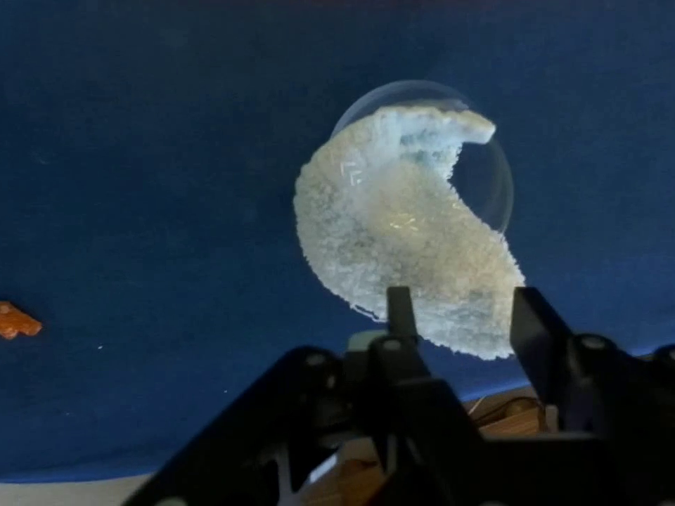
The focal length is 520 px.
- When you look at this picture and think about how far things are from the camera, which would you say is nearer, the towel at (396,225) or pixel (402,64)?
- The towel at (396,225)
